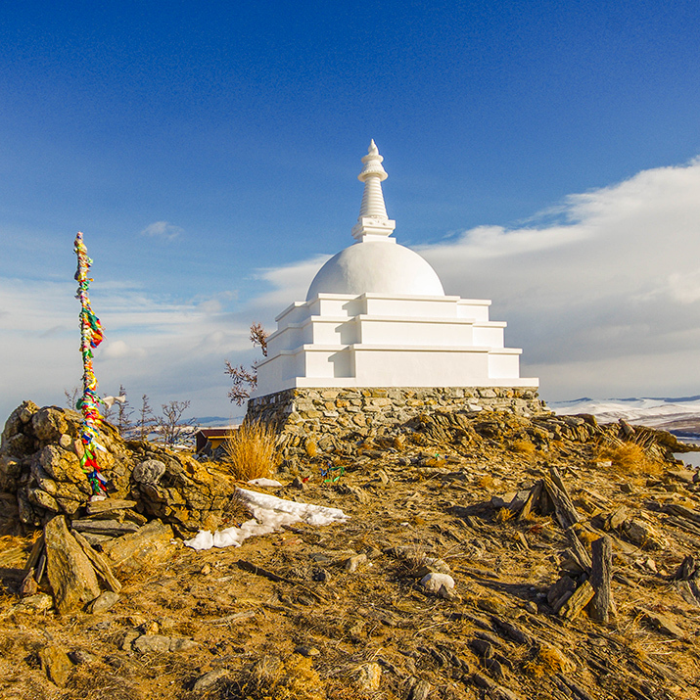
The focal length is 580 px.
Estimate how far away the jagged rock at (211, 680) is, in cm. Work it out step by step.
Endpoints: (191, 690), (227, 669)
True size ~ 28.9 cm
Apparent size = sqrt((227 - 191)**2 + (690 - 669)**2) = 42 px
Depth = focal length * true size / apparent size = 580 * 28.9 / 42 = 399.1 cm
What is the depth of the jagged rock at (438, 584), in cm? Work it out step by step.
Endpoints: (419, 581), (455, 589)
True size ~ 36.0 cm
Apparent size = sqrt((455 - 419)**2 + (589 - 581)**2) = 37 px
Depth = focal length * true size / apparent size = 580 * 36.0 / 37 = 564.3 cm
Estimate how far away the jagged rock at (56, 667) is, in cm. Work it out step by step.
Endpoints: (43, 646), (64, 685)
True size ~ 33.0 cm
Apparent size = sqrt((64 - 43)**2 + (685 - 646)**2) = 44 px
Depth = focal length * true size / apparent size = 580 * 33.0 / 44 = 435.0 cm
